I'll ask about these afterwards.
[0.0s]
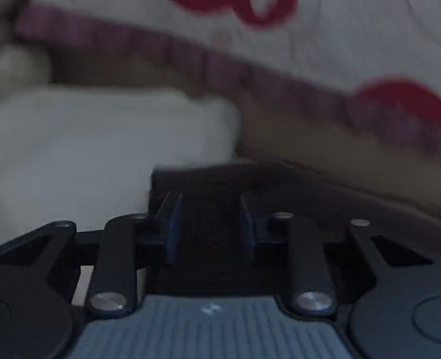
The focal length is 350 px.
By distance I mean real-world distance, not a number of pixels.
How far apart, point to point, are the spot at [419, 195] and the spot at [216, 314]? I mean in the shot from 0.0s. It comes to 18 in.
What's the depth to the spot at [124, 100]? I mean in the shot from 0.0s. It's 16 in away.
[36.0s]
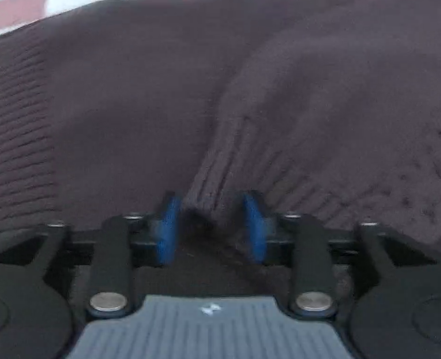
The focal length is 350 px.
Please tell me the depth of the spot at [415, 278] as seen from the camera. 3 in, roughly.
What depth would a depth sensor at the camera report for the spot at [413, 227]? About 6 in.
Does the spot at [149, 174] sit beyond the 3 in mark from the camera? yes
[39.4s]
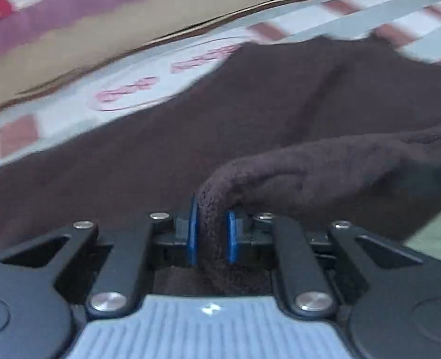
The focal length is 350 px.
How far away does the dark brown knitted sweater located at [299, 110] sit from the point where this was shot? Around 15 in.
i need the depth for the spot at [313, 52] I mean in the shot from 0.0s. Depth: 14 in.
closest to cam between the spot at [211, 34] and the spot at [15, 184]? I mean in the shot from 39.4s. Closer: the spot at [15, 184]
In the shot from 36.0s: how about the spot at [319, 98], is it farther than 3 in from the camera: yes
